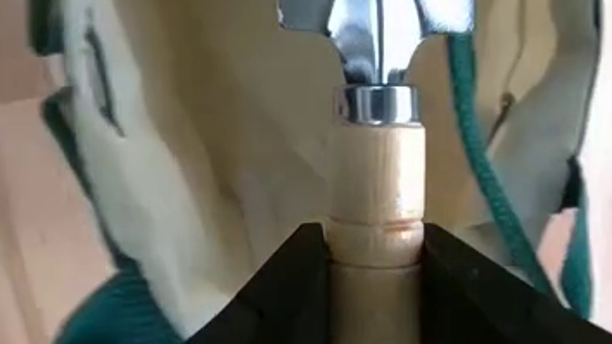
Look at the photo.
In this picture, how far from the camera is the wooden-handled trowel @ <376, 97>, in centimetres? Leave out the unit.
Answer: 9.1
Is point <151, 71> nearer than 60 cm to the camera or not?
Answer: Yes
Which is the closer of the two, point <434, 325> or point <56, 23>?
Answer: point <434, 325>
